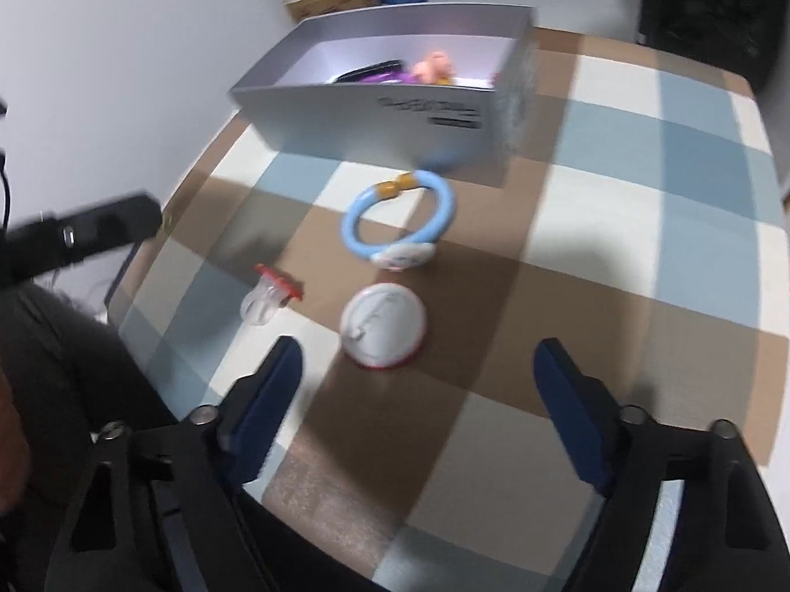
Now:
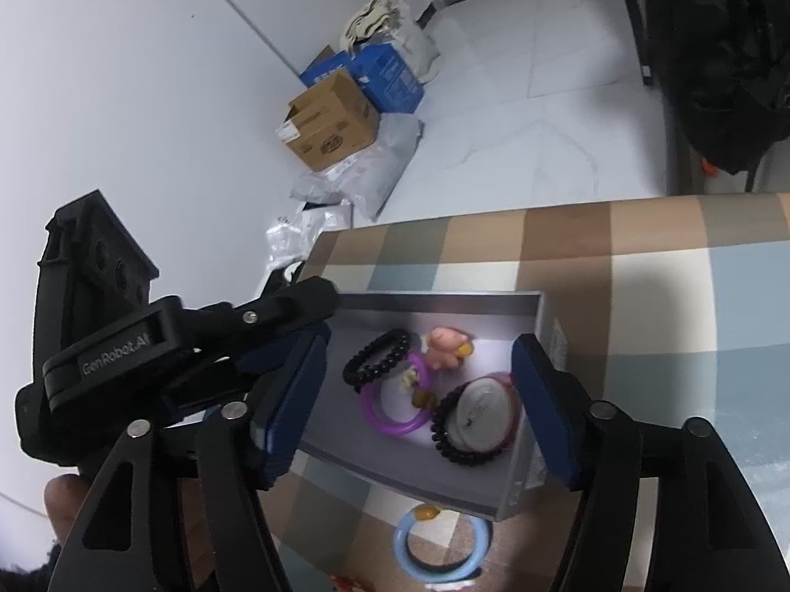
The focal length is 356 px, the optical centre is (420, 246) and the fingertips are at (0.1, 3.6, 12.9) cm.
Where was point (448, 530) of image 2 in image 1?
[406, 211]
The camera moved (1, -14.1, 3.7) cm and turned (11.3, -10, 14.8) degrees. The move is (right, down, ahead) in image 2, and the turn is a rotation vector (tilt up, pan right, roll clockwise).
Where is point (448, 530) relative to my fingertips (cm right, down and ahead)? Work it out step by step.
In image 1: (406, 211)
Lens distortion: too large to triangulate
Estimated depth ≈ 14.8 cm
Right of the camera ≈ 1.5 cm
Down from the camera ≈ 15.6 cm
Offset = (right, down, depth) - fingertips = (1.5, 15.6, 14.8) - (0.1, 3.6, 12.9) = (1.4, 12.0, 1.9) cm
Between the fingers? no
